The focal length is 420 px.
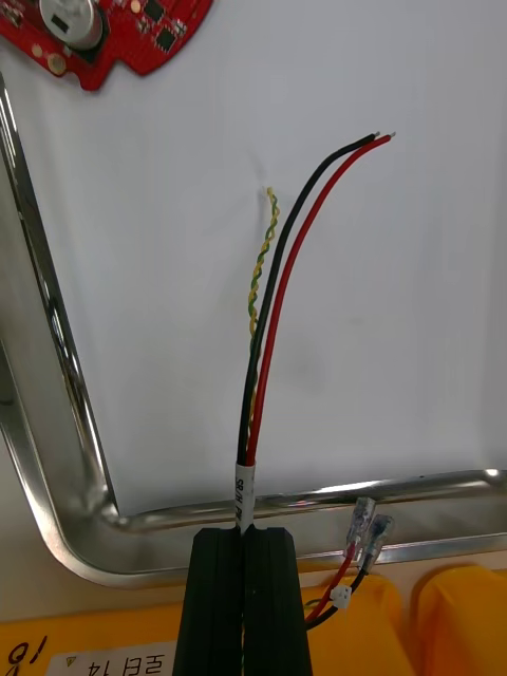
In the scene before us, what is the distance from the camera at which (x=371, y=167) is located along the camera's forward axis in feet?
0.536

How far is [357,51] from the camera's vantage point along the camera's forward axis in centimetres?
15.0

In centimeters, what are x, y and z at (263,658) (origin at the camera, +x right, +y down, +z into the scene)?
(0.3, 5.5, 7.1)

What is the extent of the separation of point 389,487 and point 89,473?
0.150 metres

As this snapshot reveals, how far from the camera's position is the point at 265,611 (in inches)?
3.10

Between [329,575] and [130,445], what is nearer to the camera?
[130,445]

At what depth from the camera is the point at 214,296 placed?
17.9 cm

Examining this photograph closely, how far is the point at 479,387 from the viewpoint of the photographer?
19.8 cm

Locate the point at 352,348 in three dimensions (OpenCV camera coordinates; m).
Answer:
(0.049, 0.005, 0.189)

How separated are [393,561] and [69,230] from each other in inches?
8.14

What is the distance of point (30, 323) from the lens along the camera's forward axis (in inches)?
6.57

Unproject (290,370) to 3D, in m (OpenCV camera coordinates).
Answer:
(0.021, 0.015, 0.192)

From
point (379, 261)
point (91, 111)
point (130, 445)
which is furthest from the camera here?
point (130, 445)

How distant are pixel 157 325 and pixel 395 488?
145 millimetres

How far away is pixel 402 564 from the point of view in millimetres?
238

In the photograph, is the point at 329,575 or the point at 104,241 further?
the point at 329,575

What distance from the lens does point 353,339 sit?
7.39 inches

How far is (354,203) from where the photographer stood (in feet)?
0.551

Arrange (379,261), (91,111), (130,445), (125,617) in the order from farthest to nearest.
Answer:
(125,617), (130,445), (379,261), (91,111)

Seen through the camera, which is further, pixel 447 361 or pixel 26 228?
pixel 447 361

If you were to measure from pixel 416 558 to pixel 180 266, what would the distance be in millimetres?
173

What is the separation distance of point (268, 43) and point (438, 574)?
280 mm

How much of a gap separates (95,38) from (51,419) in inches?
5.73
